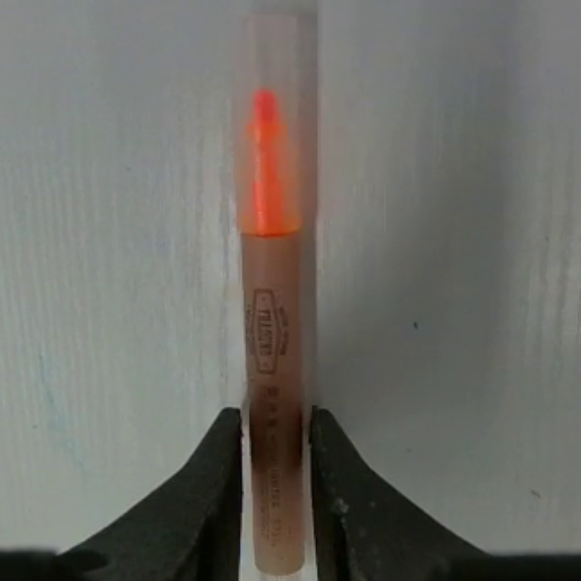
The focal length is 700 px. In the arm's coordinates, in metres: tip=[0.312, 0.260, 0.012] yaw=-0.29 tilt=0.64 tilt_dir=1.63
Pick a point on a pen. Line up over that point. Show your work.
Pen: pixel (266, 103)
Where the gripper would land: (276, 426)
Error right in the picture ≈ -0.002 m
Error up in the picture ≈ 0.065 m
Picture right, in the arm's axes = (cos(yaw), sin(yaw)) = (cos(-0.29), sin(-0.29)) = (0.958, -0.286)
Picture up, in the arm's axes = (-sin(yaw), cos(yaw)) = (0.286, 0.958)
Move = error right × picture right + error up × picture up = -0.002 × (0.958, -0.286) + 0.065 × (0.286, 0.958) = (0.017, 0.063) m
Goal = tip + move = (0.312, 0.260) + (0.017, 0.063) = (0.329, 0.323) m
Length of the move = √(0.017² + 0.063²) = 0.065 m
Lined up to begin with (within 0.02 m)? 0.065 ≥ 0.02, so no
